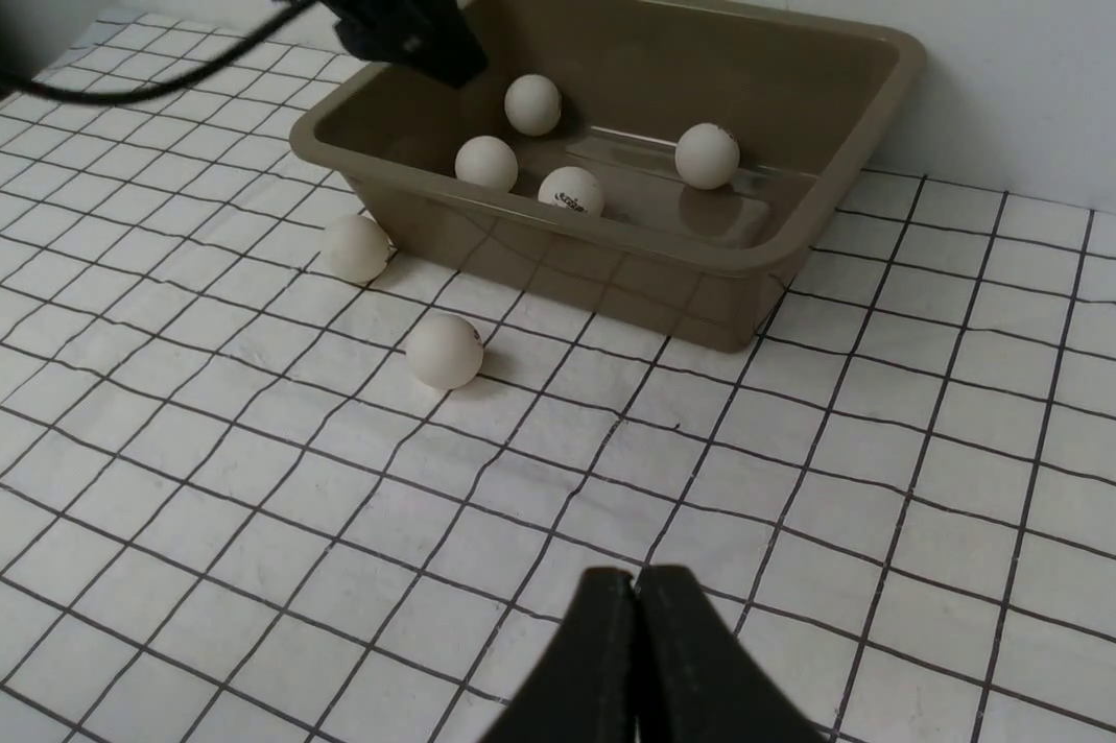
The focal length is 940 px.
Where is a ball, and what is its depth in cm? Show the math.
Location: (705, 149)
Edges: (692, 186), (720, 128)
Span in pixels = √((720 − 692)² + (186 − 128)²) = 64 px
Actual span ≈ 3.9 cm
Depth = focal length × actual span / span in pixels = 940 × 3.9 / 64 = 57.3 cm
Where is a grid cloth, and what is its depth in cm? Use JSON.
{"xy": [255, 544], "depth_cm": 46.5}
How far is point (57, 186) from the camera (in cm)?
72.9
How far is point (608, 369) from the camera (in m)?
0.52
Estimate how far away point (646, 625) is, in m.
0.10
